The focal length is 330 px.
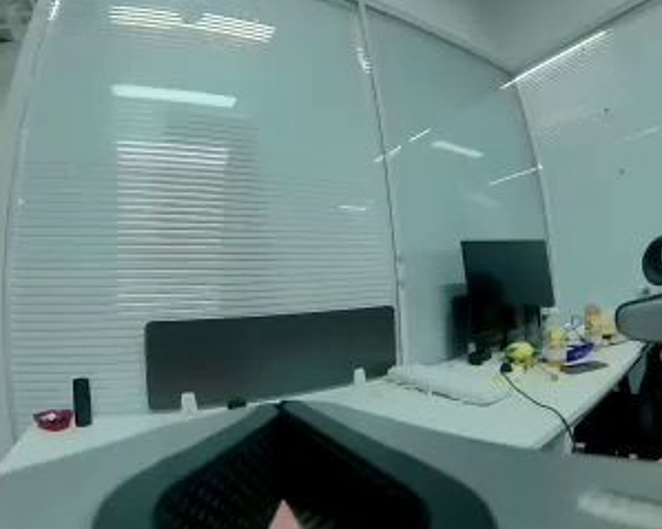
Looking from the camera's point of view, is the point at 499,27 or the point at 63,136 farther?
the point at 499,27

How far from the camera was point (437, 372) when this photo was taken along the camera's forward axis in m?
1.03

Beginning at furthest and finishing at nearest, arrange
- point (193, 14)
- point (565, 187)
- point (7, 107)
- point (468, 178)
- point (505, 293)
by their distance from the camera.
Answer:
point (565, 187) → point (468, 178) → point (505, 293) → point (193, 14) → point (7, 107)

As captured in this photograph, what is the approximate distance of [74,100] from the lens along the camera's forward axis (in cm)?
72.3

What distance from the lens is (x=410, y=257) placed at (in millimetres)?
1292

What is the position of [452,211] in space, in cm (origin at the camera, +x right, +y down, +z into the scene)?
(53.7, -22.7, 145.1)

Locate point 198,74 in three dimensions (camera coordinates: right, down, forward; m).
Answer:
(-0.413, -0.619, 0.922)

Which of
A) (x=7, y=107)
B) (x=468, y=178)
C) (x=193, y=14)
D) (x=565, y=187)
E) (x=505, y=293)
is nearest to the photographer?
(x=7, y=107)

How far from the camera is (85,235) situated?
73.5 centimetres

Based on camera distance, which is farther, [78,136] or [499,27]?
[499,27]

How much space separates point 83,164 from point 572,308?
241.8 cm

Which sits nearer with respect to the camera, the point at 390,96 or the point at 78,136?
the point at 78,136

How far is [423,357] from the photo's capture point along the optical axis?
4.243ft

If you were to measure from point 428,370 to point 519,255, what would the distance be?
0.70 meters

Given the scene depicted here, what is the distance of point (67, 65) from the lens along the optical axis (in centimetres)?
70.9

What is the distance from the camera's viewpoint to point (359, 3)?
4.280ft

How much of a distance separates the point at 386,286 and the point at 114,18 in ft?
4.36

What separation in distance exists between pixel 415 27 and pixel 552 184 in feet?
3.98

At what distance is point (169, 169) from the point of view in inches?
33.97

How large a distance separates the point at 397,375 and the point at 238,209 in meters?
0.73

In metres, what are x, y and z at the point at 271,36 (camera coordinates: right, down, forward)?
(-0.198, -0.851, 1.074)

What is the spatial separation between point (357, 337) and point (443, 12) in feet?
6.18

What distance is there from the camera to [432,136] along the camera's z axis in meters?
1.44
